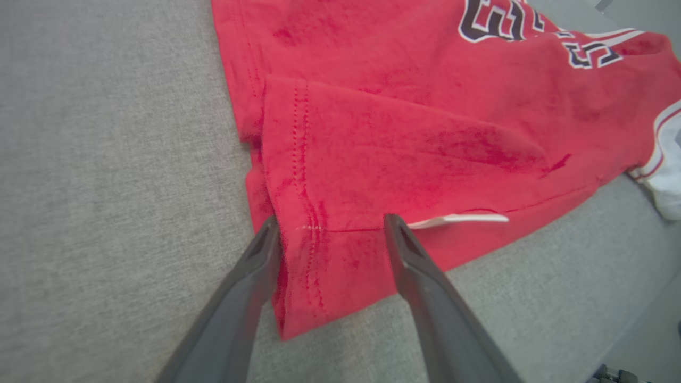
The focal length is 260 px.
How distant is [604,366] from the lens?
5.07 inches

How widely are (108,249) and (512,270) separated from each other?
18.4cm

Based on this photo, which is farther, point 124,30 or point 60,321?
point 124,30

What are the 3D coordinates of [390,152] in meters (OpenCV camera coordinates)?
(0.024, -0.024, 0.123)

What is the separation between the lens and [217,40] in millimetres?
140

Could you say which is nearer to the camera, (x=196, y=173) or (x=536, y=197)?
(x=196, y=173)

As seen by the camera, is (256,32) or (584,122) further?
(584,122)

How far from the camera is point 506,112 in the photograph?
0.154 metres

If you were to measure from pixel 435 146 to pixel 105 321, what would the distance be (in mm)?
152

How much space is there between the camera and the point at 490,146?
0.463 feet

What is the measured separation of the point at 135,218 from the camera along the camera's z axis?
10.0cm

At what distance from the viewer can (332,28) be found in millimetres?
145

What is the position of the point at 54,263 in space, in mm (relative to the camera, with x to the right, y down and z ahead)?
(-102, 21, 88)

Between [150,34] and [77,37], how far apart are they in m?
0.036

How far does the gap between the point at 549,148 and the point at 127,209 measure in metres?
0.233

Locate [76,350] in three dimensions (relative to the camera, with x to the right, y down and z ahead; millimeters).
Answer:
(-87, 49, 82)

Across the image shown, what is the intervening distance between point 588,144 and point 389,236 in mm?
179

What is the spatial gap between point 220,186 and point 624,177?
0.963 ft

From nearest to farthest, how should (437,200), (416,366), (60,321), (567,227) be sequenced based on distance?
(60,321)
(416,366)
(437,200)
(567,227)

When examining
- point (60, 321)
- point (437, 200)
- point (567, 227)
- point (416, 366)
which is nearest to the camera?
point (60, 321)

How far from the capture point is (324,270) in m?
0.106

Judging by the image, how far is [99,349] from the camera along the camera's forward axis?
3.28 inches

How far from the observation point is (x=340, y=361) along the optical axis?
0.336ft
